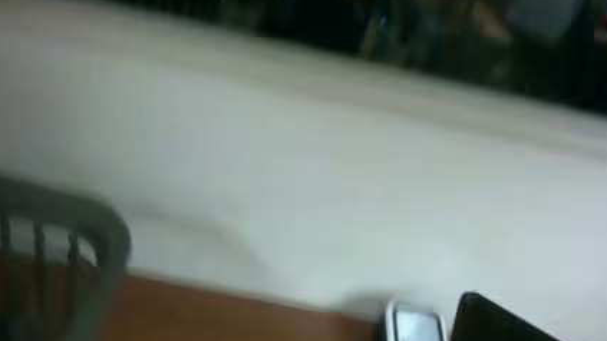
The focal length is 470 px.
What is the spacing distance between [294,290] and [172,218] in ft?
0.738

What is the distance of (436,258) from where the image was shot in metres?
0.696

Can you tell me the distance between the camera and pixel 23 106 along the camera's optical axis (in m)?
0.543

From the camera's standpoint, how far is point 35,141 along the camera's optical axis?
1.882 ft

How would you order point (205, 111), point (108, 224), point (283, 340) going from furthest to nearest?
point (283, 340) → point (205, 111) → point (108, 224)

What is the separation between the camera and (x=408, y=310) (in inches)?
26.58

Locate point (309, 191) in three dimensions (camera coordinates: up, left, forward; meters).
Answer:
(-0.027, -0.006, 0.624)

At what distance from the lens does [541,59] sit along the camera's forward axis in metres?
0.562

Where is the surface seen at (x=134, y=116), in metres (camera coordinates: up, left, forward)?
(0.066, 0.209, 0.554)

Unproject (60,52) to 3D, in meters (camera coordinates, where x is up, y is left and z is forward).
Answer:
(0.135, 0.277, 0.501)

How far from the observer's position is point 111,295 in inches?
14.80

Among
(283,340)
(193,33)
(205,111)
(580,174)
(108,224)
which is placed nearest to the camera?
(108,224)

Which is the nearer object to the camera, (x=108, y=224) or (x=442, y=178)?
(x=108, y=224)

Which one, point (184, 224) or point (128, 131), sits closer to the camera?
point (128, 131)

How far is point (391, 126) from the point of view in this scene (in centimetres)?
56.5

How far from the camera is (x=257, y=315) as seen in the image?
691mm

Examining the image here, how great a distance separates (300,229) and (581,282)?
419 mm

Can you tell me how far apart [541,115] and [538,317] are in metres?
0.374

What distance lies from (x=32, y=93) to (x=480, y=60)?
53.4cm

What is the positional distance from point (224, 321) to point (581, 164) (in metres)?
0.506

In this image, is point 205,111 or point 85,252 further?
point 205,111

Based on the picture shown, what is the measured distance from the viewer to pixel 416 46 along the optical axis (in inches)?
21.48

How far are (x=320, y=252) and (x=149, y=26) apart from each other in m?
0.392
